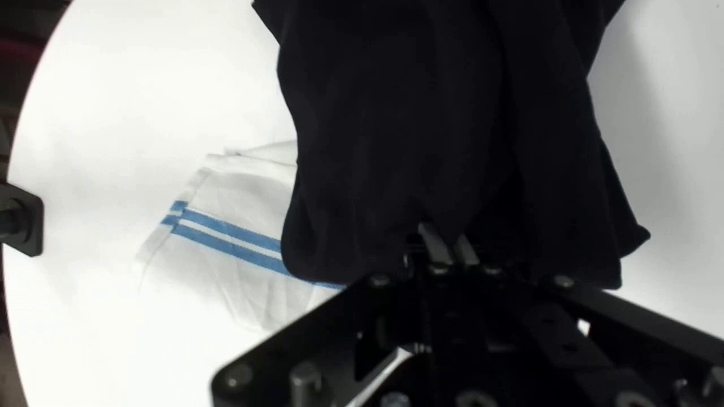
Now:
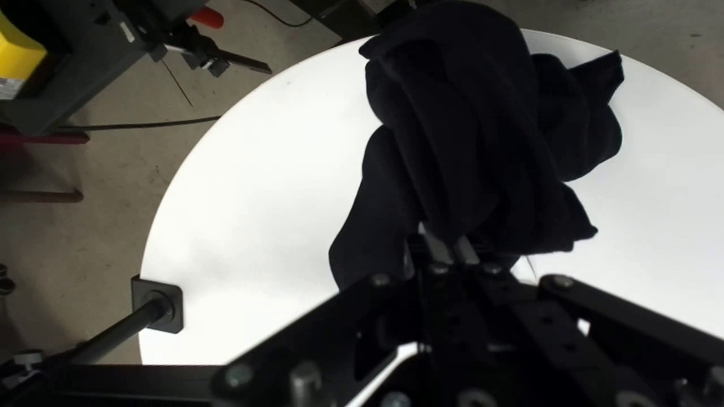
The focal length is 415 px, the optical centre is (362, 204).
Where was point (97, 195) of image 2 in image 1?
hidden
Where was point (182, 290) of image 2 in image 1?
[43, 204]
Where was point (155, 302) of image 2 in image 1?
[12, 212]
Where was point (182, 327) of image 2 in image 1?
[41, 250]
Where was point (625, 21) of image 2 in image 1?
out of view
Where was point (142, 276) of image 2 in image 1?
[9, 180]
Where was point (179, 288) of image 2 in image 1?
[40, 200]
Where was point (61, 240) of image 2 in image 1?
hidden
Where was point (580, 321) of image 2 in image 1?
on the gripper
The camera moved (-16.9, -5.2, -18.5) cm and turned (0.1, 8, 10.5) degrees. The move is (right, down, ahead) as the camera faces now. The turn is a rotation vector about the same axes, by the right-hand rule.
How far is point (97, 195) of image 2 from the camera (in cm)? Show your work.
Match in image 1: hidden, so can't triangulate
Depth: about 155.9 cm
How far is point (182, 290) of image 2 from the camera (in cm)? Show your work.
Match in image 1: (43, 204)
Lens distortion: small
With the camera's turn undone = (43, 204) rotated by (-0.1, -8, -10.5) degrees = (-54, 276)
Parallax in x = -54 - 182 = -236 px
Pixels from centre = -54 - 362 = -416 px
Depth = (focal length * move right - pixels from centre * move ahead) / parallax = (415 * (-16.9) - (-416) * (-18.5)) / (-236) = (-7013.5 - 7696) / (-236) = -14709.5 / (-236) = 62.3 cm
